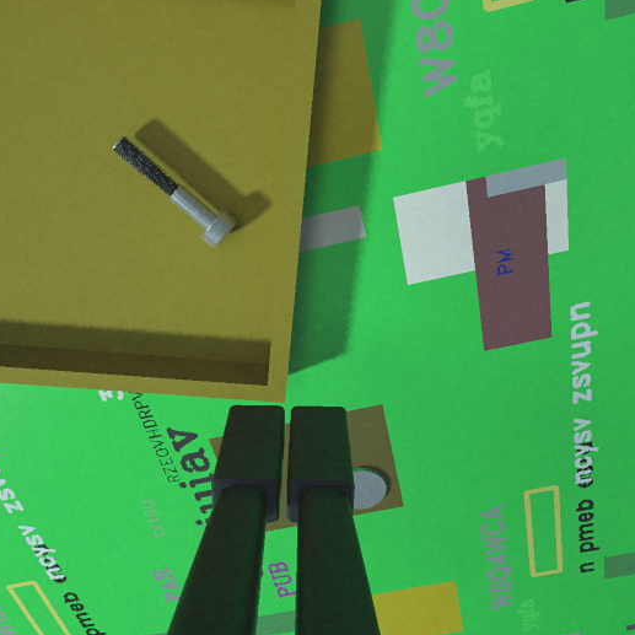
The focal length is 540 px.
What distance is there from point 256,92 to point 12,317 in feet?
0.375

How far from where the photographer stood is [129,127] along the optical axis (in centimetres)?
16.2

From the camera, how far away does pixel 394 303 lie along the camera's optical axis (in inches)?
7.59

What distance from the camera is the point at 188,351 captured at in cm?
19.6

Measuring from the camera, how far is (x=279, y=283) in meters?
0.169

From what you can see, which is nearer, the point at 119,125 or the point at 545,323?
the point at 119,125

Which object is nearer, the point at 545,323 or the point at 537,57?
the point at 537,57

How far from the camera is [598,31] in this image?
0.157m

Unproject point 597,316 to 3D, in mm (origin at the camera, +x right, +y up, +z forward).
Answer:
(102, 0, 197)

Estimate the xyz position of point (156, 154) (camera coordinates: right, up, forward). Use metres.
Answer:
(-0.050, 0.050, 0.166)

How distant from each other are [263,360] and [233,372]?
0.041ft

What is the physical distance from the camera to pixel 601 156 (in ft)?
0.566

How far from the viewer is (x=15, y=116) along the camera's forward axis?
0.160m

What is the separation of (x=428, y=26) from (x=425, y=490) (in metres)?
0.175

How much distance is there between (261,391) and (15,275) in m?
0.092

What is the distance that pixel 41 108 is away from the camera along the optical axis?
159 mm
